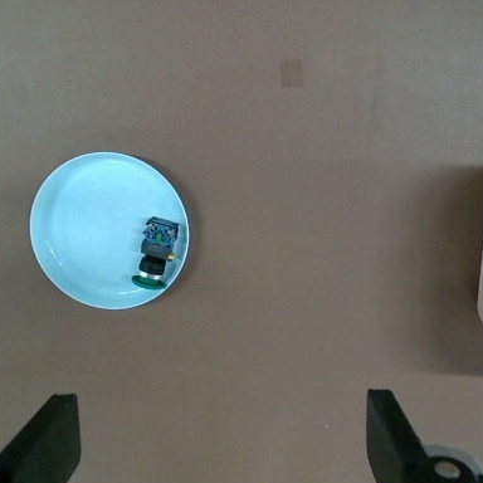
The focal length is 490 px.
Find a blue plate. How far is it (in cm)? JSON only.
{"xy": [94, 204], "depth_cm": 56.9}
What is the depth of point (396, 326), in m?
0.586
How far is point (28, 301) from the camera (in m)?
0.595
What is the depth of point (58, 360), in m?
0.608
